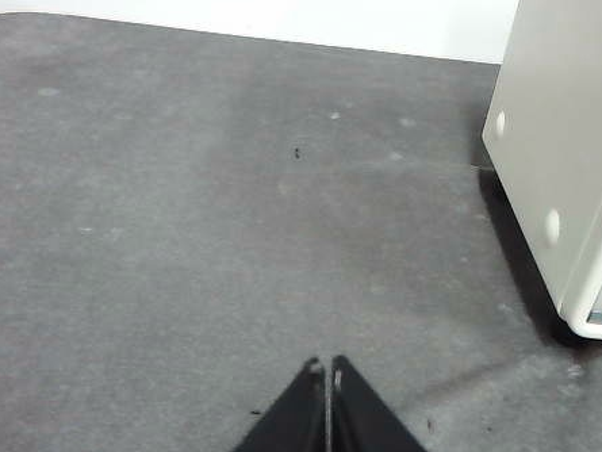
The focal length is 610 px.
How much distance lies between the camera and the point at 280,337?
299 millimetres

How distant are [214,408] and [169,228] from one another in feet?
0.458

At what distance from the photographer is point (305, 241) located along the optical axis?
0.369m

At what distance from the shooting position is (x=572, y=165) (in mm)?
285

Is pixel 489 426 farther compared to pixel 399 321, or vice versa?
pixel 399 321

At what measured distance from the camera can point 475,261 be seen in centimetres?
36.5

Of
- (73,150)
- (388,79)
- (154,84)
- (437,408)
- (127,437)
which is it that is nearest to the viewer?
(127,437)

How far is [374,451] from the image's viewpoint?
8.2 cm

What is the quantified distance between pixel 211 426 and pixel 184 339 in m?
0.053

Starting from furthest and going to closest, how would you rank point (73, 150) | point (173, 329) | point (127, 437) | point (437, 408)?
point (73, 150) → point (173, 329) → point (437, 408) → point (127, 437)

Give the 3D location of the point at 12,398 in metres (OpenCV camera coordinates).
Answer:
(-0.118, 0.071, 0.258)

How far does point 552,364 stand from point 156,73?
43.7cm

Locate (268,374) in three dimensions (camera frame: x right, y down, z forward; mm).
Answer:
(-15, 67, 279)

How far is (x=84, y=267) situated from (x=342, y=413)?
268mm

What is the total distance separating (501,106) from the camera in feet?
1.335

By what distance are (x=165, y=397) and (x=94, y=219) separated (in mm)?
147

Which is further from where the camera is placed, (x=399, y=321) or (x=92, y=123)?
(x=92, y=123)

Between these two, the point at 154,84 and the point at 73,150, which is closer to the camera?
the point at 73,150

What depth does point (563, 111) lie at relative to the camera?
301mm

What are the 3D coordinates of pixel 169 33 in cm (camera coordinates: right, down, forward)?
(-14.5, -21.3, 69.0)

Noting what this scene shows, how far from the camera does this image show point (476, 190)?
0.442 m

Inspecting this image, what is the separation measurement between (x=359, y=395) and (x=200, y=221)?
28.9cm

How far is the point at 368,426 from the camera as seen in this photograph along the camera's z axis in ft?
0.291
